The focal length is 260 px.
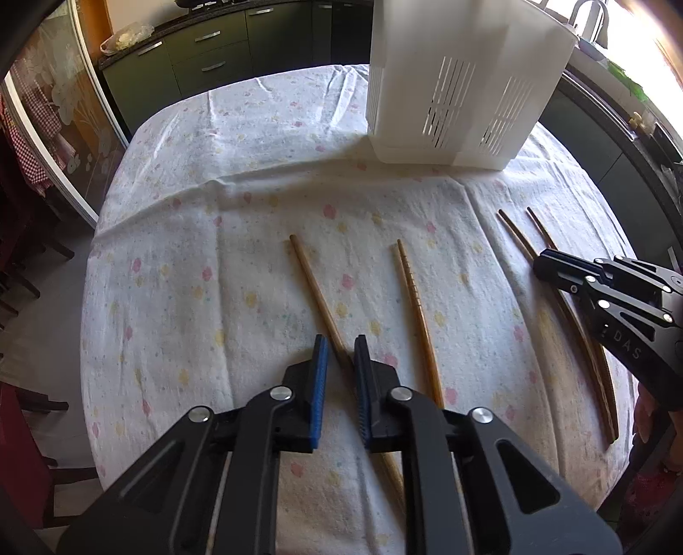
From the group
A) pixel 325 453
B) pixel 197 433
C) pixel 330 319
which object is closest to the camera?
pixel 197 433

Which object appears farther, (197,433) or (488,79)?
(488,79)

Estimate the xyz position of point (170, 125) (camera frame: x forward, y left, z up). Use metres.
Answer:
(0.226, 0.203, 0.185)

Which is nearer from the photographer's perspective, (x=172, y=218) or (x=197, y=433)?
(x=197, y=433)

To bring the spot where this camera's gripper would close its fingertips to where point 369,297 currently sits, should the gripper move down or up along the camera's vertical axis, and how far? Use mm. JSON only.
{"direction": "up", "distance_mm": 25}

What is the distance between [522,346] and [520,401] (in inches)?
1.35

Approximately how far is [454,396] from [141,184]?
295 millimetres

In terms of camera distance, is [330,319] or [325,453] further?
[330,319]

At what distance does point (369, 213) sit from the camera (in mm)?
166

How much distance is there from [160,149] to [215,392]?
0.812 feet

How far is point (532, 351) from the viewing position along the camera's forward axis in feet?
0.42

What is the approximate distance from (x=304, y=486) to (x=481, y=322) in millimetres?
131

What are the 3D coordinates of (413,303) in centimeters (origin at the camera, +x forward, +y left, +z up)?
(14.0, -4.1, -1.3)

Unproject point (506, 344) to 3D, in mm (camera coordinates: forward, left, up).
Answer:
(131, -100, -39)

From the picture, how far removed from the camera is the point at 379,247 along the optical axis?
0.15 meters

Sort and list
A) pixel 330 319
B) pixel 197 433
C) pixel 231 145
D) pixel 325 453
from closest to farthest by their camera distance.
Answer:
pixel 197 433
pixel 325 453
pixel 330 319
pixel 231 145

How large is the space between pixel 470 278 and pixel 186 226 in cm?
19.2

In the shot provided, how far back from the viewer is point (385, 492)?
9.7 cm

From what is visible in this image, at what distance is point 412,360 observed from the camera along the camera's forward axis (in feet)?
0.42

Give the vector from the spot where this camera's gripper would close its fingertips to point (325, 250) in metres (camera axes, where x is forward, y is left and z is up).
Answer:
(0.023, 0.008, 0.052)

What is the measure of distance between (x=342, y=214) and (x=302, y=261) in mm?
42

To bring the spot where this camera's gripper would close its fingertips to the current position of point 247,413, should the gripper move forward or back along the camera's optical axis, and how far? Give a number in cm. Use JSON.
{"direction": "back", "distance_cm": 6.5}

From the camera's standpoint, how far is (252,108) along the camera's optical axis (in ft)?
0.75

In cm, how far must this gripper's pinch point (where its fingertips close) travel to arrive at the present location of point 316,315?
2.1

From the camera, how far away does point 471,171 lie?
0.19 metres

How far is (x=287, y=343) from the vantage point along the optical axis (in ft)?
0.43

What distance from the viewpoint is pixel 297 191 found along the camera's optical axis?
17.3cm
